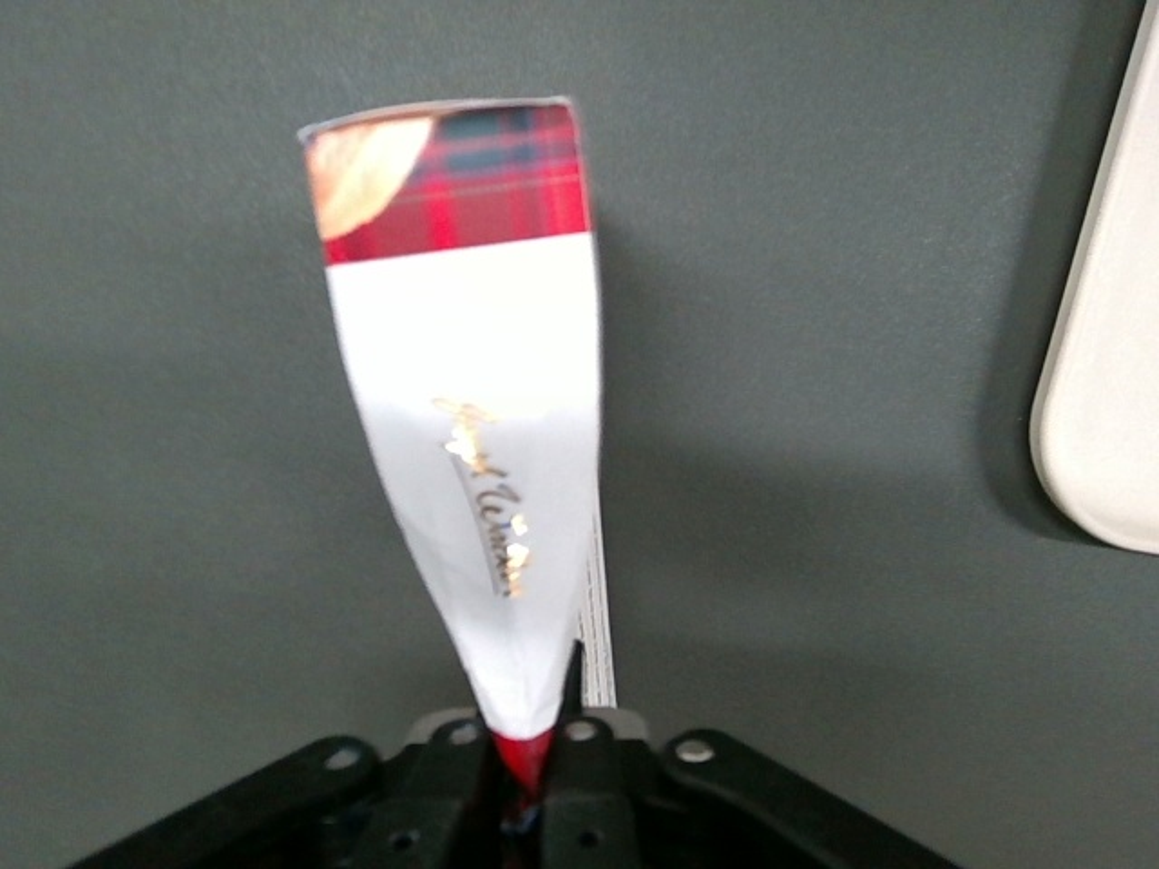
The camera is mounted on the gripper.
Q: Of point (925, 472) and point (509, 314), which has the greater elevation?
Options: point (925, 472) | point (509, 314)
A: point (509, 314)
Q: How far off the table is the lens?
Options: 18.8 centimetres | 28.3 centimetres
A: 18.8 centimetres
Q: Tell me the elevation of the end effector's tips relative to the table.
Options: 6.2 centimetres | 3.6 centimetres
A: 3.6 centimetres
